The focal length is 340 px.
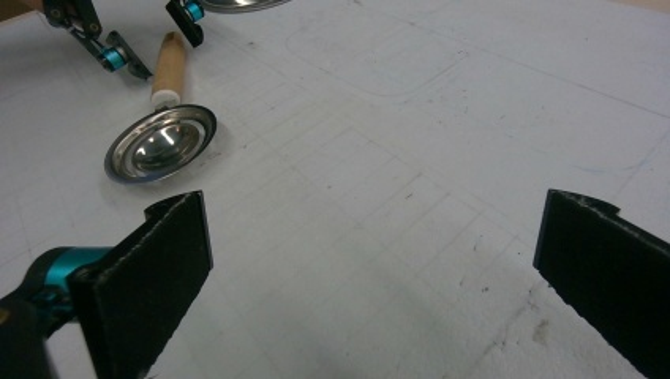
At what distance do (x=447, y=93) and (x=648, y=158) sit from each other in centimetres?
11.6

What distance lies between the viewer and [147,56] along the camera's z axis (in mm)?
323

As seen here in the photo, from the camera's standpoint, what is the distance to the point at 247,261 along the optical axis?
6.70 inches

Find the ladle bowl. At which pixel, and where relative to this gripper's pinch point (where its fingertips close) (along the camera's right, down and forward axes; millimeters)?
[161,144], offset (-124, -36, 117)

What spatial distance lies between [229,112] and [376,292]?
0.559 ft

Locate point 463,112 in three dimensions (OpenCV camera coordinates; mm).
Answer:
(83, -49, 222)

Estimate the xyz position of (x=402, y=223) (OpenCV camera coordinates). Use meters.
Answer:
(0.034, 0.017, 0.174)

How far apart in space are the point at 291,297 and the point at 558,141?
0.567 feet

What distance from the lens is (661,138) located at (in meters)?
0.190

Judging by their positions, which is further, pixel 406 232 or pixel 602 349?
pixel 406 232

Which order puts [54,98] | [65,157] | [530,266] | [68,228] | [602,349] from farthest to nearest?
[54,98] > [65,157] > [68,228] > [530,266] > [602,349]

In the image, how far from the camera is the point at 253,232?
181 millimetres

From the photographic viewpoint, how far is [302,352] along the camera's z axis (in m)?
0.140

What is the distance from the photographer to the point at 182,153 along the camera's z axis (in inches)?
8.65

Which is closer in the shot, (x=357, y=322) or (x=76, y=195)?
(x=357, y=322)

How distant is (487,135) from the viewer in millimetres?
207

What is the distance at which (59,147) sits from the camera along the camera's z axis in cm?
24.7

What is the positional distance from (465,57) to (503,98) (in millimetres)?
55
